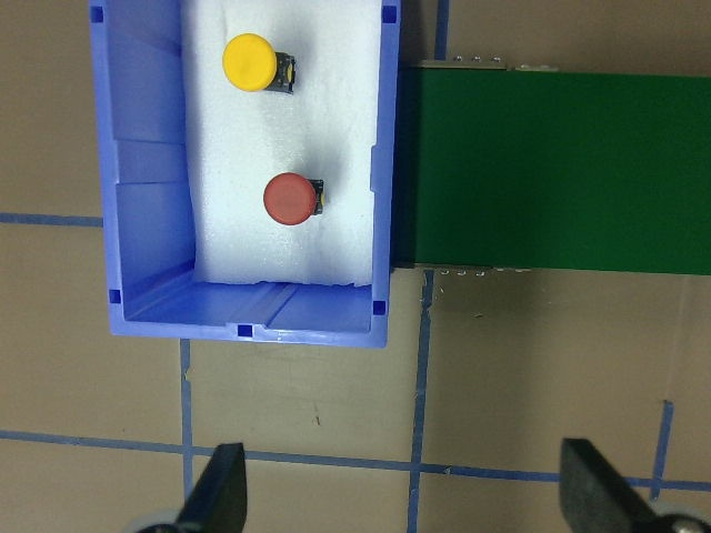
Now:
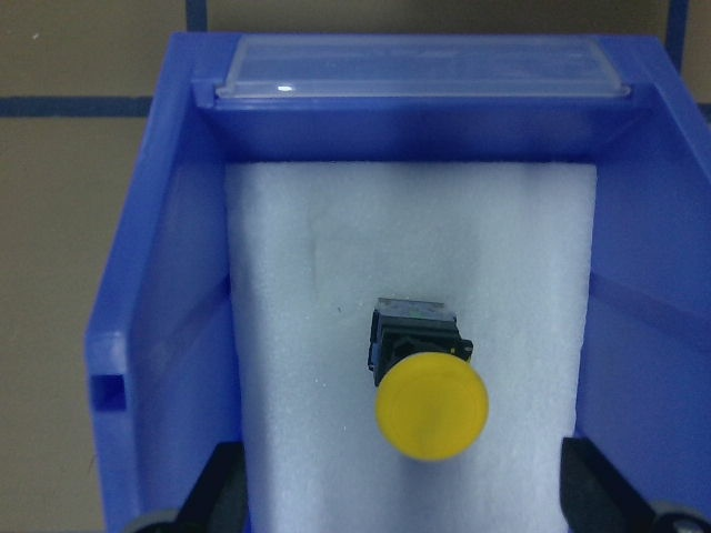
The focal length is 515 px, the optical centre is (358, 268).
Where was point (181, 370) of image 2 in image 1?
[138, 50]
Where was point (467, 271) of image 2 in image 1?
[310, 42]
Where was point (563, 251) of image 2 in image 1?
[365, 31]
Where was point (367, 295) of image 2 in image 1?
hidden
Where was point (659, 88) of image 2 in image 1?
out of view
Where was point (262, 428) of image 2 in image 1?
[195, 135]
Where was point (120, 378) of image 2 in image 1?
[101, 8]
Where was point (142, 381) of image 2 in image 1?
[112, 22]
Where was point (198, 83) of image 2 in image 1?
out of view
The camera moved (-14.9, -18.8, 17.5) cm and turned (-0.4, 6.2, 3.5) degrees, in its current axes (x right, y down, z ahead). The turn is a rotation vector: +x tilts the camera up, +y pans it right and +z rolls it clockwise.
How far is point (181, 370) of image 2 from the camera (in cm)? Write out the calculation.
Match in image 1: (138, 50)
Lens distortion: small
With the camera's turn undone = (138, 50) rotated by (0.4, -6.2, -3.5) degrees = (54, 50)
Parallax in y = 50 - 370 = -320 px
Pixels from centre = 50 - 268 = -218 px
Depth = (focal length * move down - pixels from centre * move ahead) / parallax = (515 * (-18.8) - (-218) * 17.5) / (-320) = (-9682 - (-3815)) / (-320) = -5867 / (-320) = 18.3 cm
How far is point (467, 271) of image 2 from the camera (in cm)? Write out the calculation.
Match in image 1: (310, 42)
Lens distortion: small
With the camera's turn undone = (310, 42) rotated by (0.4, -6.2, -3.5) degrees = (239, 39)
Parallax in y = 39 - 271 = -232 px
Pixels from centre = 39 - 268 = -229 px
Depth = (focal length * move down - pixels from centre * move ahead) / parallax = (515 * (-18.8) - (-229) * 17.5) / (-232) = (-9682 - (-4007.5)) / (-232) = -5674.5 / (-232) = 24.5 cm
